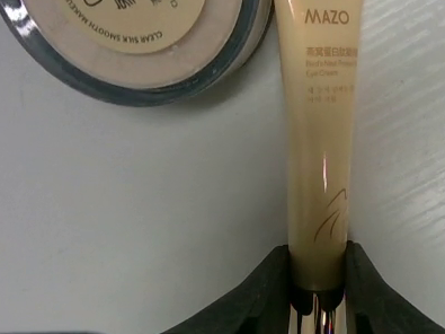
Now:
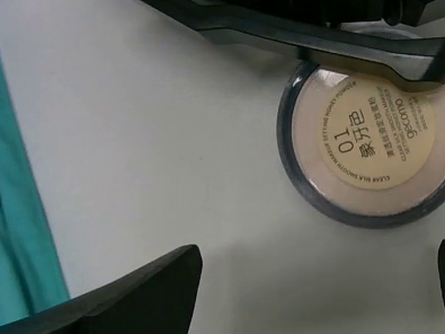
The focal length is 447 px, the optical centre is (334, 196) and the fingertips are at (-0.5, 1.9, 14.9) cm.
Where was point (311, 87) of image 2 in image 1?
out of view
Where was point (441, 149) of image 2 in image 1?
out of view
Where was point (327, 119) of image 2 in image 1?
out of view
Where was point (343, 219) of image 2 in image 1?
[117, 98]
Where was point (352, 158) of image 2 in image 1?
[106, 13]
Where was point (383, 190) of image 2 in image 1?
[158, 52]
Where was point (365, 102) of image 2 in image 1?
out of view
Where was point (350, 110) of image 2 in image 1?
out of view
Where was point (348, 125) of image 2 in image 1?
out of view
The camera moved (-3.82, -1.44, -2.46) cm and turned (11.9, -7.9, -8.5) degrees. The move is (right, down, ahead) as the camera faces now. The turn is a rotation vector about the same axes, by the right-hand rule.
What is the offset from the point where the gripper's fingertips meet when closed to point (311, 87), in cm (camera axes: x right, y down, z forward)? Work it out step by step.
In image 1: out of view, so can't triangulate
Estimated depth ≈ 13.9 cm
Right of the camera = (x - centre x) × depth / focal length = (311 - 334) × 13.9 / 447 = -0.7 cm
Down from the camera = (y - centre y) × depth / focal length = (87 - 196) × 13.9 / 447 = -3.4 cm
Offset = (right, down, depth) - fingertips = (-0.7, -3.4, 13.9) - (-0.5, 1.9, 14.9) = (-0.2, -5.3, -1.0) cm
Would the fingertips close on that exact spot? no
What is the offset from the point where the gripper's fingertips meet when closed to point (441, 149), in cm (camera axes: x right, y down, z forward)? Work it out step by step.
In image 1: out of view, so can't triangulate
Estimated depth ≈ 13.7 cm
Right of the camera = (x - centre x) × depth / focal length = (441 - 334) × 13.7 / 447 = 3.3 cm
Down from the camera = (y - centre y) × depth / focal length = (149 - 196) × 13.7 / 447 = -1.4 cm
Offset = (right, down, depth) - fingertips = (3.3, -1.4, 13.7) - (-0.5, 1.9, 14.9) = (3.8, -3.3, -1.2) cm
Would the fingertips close on that exact spot? no
